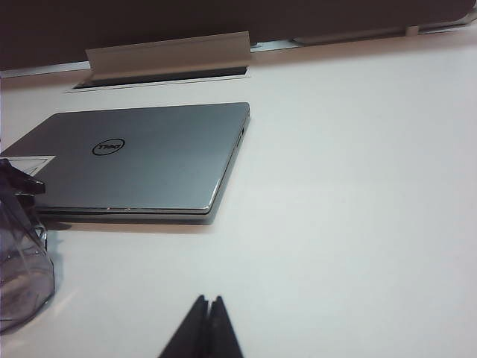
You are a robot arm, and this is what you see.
Question: If a hand at the photo's centre retreats from the round logo, does it go right or left?
Answer: right

Question: Relative to the laptop, is a leftward gripper move in the camera view a move away from or toward it?
Answer: toward

Question: Someone sees this photo reflected in a mirror. Which half, right or left, should they look at to find the round logo?
Answer: right

